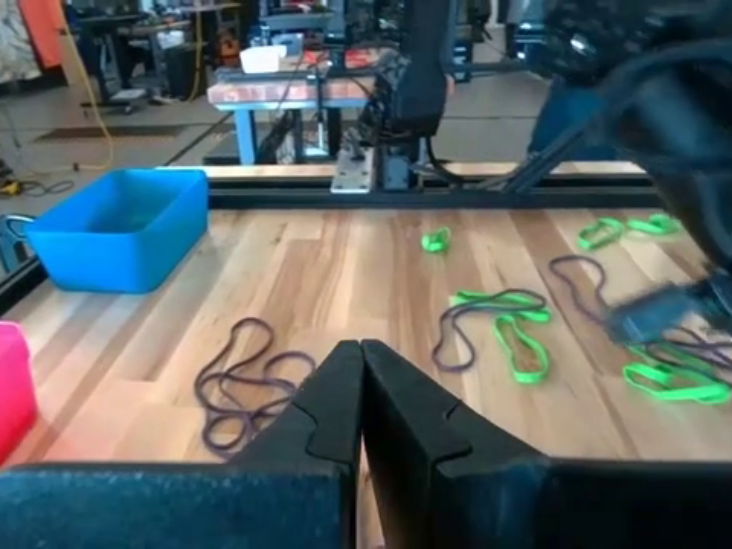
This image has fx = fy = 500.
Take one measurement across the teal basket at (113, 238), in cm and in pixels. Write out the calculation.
Actual span ~ 18.0 cm
Edges: (28, 231), (205, 231)
Span in pixels = 205 - 28 = 177 px
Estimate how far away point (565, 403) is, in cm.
32.3
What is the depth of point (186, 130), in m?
4.447
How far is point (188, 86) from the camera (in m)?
5.455
